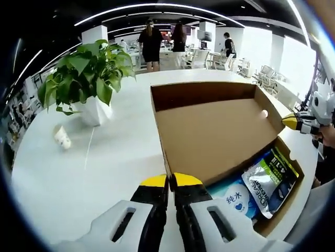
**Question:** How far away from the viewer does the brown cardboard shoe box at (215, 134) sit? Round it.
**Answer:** 18 centimeters

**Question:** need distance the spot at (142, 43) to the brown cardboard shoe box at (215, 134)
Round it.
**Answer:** 276 centimeters

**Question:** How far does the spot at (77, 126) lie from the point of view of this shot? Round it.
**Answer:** 36 centimeters

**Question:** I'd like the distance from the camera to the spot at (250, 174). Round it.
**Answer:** 16 centimeters

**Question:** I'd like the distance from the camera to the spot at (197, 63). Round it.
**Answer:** 223 centimeters

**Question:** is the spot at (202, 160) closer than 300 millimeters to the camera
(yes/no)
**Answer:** Yes

